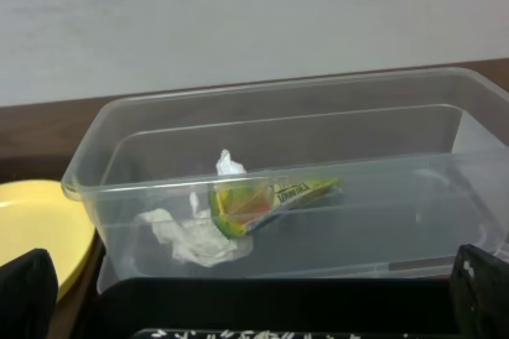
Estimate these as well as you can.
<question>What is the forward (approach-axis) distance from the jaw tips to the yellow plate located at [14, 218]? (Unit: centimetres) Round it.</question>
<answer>24</answer>
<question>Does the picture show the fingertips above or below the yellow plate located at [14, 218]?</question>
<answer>below</answer>
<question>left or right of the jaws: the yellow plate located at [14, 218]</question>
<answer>left</answer>
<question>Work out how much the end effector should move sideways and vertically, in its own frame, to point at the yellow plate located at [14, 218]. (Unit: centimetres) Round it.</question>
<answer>left: 22; down: 16</answer>
